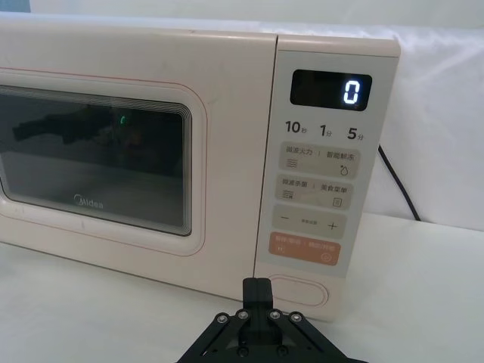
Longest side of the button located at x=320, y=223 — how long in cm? It's about 5.8 centimeters long.
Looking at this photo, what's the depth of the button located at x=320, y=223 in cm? Maybe 24.4 centimeters.
